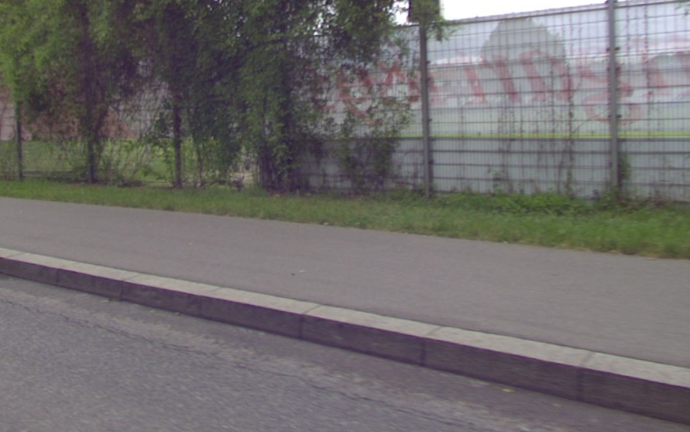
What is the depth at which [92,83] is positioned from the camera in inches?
547

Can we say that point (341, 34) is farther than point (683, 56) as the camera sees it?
Yes

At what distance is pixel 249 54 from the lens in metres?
11.9

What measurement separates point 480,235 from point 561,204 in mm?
2618

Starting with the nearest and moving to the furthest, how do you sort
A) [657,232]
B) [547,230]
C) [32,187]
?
1. [657,232]
2. [547,230]
3. [32,187]

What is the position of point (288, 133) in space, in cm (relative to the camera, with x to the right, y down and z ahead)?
(-91, -127, 1130)

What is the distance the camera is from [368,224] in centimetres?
876

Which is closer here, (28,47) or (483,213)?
(483,213)

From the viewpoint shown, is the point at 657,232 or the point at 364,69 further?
the point at 364,69

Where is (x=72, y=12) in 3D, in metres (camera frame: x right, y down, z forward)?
(-5.72, -4.13, 13.87)

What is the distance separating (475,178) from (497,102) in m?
1.11

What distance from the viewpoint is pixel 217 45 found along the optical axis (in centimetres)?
1203

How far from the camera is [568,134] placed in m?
10.0

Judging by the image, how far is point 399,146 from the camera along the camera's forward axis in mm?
11199

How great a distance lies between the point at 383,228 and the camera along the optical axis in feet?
28.2

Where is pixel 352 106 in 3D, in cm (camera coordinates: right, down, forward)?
(10, -169, 1127)

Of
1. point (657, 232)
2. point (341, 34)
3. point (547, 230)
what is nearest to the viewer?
point (657, 232)

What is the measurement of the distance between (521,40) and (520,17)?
1.03 ft

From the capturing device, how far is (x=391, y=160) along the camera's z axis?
11277mm

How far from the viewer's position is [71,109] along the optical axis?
542 inches

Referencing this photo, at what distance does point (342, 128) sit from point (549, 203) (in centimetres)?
337

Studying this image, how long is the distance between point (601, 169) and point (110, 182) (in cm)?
920

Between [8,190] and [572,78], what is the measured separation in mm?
11309
